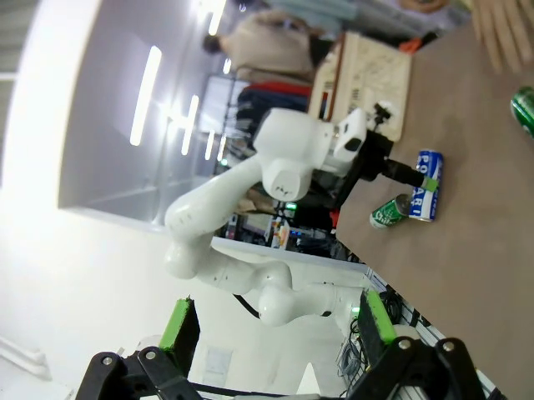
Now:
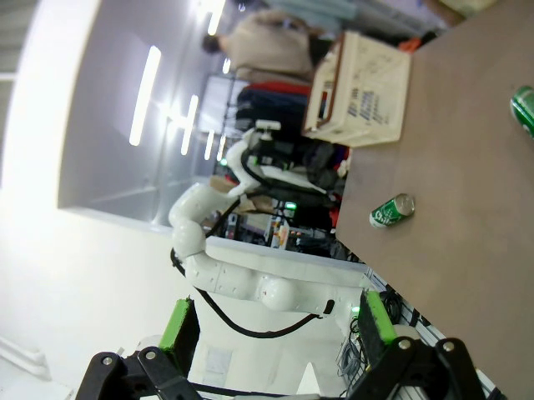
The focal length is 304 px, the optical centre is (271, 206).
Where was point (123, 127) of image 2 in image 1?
[124, 127]
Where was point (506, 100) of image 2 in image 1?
[506, 101]
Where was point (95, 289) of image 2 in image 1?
[95, 289]
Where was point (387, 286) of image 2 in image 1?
[387, 286]
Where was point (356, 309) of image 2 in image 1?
[356, 309]
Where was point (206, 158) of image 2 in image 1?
[206, 158]
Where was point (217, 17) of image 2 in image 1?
[218, 18]
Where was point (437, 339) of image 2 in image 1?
[437, 339]
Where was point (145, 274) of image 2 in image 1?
[145, 274]
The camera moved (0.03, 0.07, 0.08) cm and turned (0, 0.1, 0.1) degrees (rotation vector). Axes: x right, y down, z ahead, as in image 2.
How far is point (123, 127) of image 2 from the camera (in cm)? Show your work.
Same point in image 1: (124, 127)
Lens distortion: too large to triangulate
Depth: about 228.2 cm
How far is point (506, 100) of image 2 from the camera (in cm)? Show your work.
Same point in image 1: (506, 101)
Lens distortion: too large to triangulate
Depth: about 35.3 cm
